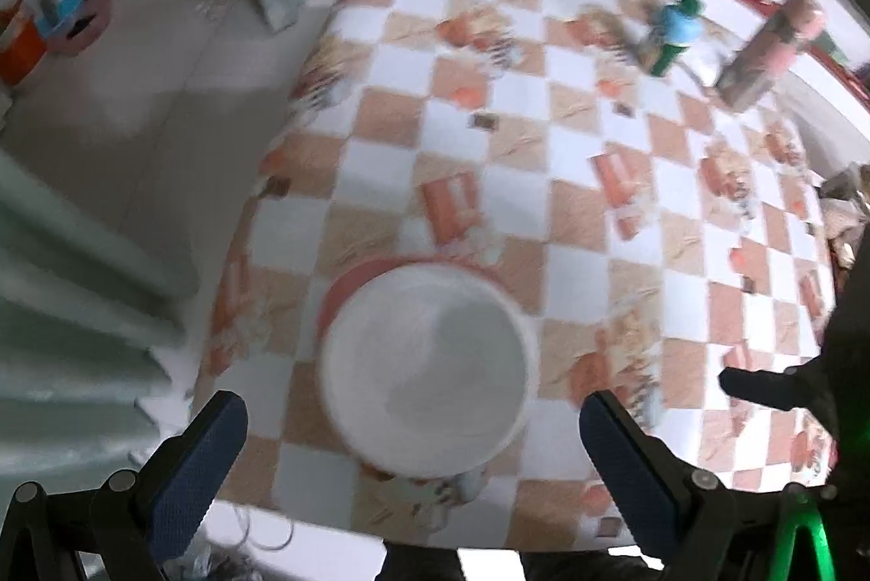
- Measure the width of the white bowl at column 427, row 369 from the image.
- 0.132 metres
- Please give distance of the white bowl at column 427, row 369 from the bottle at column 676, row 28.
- 0.449 metres
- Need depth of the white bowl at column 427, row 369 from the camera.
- 0.280 metres
